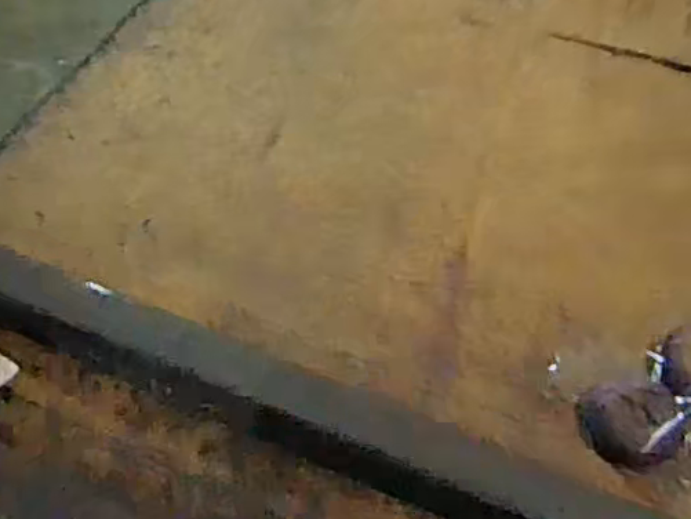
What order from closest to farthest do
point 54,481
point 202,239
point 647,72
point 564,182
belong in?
point 54,481, point 202,239, point 564,182, point 647,72

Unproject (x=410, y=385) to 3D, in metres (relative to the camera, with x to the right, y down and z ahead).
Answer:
(0.059, 0.123, 0.792)

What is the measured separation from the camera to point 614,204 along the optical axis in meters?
0.975

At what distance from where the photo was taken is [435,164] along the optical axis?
100.5 cm

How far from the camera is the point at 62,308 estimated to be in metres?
0.818

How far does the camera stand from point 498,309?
0.871 meters

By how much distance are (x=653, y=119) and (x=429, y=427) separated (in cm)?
51.4

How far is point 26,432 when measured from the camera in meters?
0.720

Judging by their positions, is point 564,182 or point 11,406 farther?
point 564,182

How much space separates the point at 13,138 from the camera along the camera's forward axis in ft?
3.260

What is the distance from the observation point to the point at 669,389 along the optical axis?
0.803 metres

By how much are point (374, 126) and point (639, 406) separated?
17.97 inches

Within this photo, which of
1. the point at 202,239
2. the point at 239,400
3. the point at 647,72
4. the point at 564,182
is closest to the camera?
the point at 239,400

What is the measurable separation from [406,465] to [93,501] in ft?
0.929

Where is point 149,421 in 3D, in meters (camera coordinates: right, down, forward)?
(-0.185, 0.153, 0.746)

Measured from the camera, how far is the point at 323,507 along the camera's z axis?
0.719 m

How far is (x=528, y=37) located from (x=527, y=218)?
30.9 centimetres

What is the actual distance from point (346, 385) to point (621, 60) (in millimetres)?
608

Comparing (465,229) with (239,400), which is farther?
(465,229)

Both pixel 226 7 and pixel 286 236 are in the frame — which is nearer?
pixel 286 236

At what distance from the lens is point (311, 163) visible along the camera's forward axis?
39.26 inches

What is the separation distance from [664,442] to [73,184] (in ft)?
2.234

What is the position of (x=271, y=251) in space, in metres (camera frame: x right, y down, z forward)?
(-0.084, -0.006, 0.894)
